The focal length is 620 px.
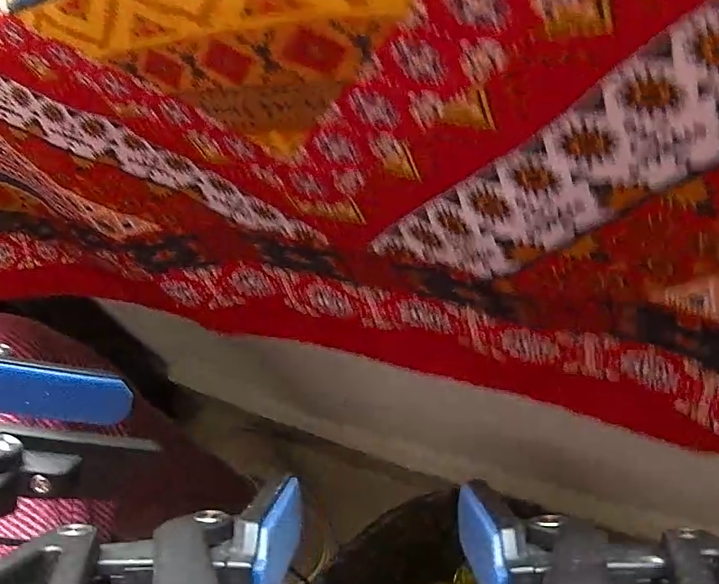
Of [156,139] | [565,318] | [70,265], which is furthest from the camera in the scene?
[70,265]

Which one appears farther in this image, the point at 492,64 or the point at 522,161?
the point at 522,161

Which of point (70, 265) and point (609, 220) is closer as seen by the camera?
point (609, 220)

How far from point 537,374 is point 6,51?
283 millimetres

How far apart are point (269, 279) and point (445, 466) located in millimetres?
371

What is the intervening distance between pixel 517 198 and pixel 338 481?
1.980ft

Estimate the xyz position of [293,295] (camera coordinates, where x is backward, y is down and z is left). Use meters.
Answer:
(-0.325, 0.002, 0.034)

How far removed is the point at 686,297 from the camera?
6.99 inches

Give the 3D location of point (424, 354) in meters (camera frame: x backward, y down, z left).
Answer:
(-0.312, 0.031, -0.033)

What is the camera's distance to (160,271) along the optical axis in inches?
13.54

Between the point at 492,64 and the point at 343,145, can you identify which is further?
the point at 343,145

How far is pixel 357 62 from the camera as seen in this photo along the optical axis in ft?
0.533

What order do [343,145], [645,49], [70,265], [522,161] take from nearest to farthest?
[645,49] < [522,161] < [343,145] < [70,265]

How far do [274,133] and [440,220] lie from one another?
64mm

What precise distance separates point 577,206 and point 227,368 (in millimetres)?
577

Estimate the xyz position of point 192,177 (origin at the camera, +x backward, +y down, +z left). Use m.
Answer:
(-0.272, -0.052, 0.075)

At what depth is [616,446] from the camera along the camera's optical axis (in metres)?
0.403

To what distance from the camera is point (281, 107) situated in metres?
0.194

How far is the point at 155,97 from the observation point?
8.74 inches

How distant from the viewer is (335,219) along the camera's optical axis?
0.243 meters

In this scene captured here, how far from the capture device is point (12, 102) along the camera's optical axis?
0.267 m

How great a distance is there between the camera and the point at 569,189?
0.536ft

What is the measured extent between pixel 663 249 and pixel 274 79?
0.415 feet
